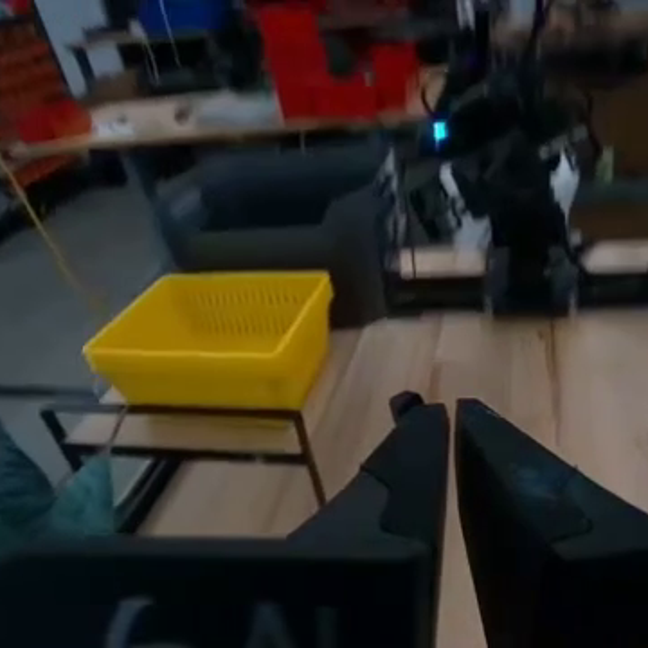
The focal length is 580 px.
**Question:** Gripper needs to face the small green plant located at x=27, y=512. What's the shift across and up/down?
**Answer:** Left: 9.2in, down: 6.4in

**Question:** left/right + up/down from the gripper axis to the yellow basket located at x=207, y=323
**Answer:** Left: 7.2in, down: 4.4in

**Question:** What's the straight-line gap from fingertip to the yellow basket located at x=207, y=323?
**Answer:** About 17.2in

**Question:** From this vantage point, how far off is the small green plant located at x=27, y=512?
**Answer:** About 13.4in

